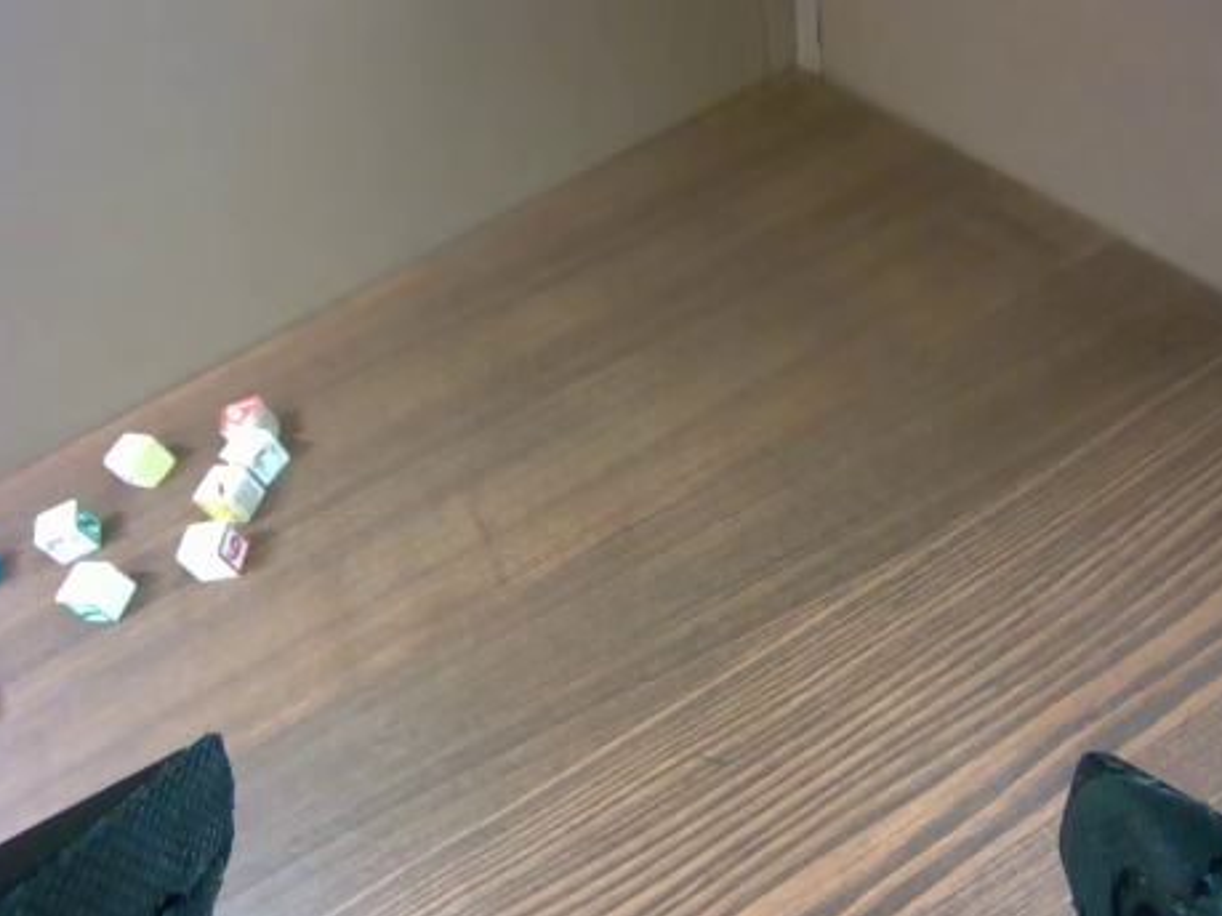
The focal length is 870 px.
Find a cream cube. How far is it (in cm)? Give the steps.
Pixel: (97, 595)
Endpoints: (68, 575), (125, 608)
Span in pixels = √((125 − 68)² + (608 − 575)²) = 66 px
True span ≈ 4.3 cm
Distance from the camera = focal length × true span ÷ span in pixels = 870 × 4.3 ÷ 66 = 56.7 cm
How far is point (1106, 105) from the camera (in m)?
0.577
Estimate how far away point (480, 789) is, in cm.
46.4
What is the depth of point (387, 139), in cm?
71.5
